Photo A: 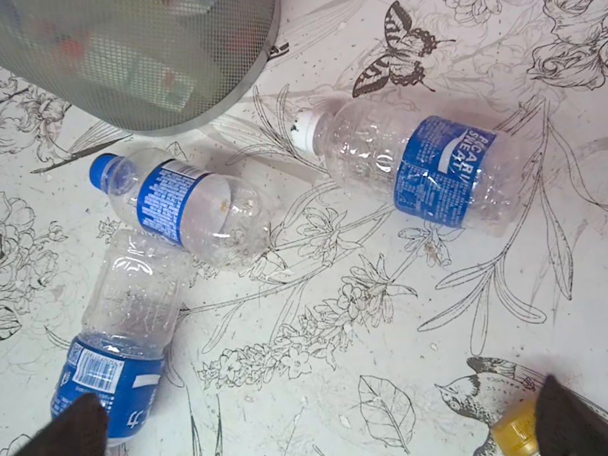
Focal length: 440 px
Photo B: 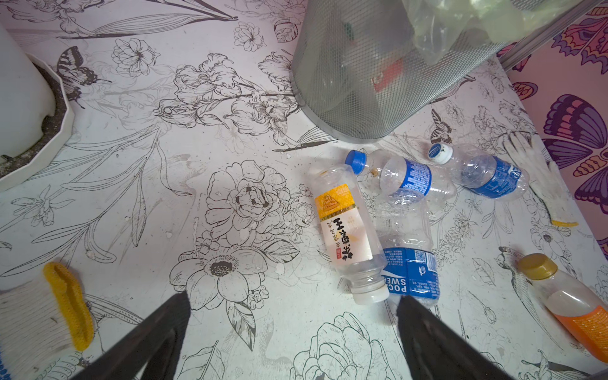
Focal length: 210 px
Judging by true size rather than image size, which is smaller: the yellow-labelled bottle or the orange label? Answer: the orange label
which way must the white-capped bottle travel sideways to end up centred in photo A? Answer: left
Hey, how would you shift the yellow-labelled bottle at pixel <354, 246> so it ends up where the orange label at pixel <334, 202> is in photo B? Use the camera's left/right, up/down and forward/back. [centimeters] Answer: 1.9 cm left, 4.6 cm up, 1.4 cm forward
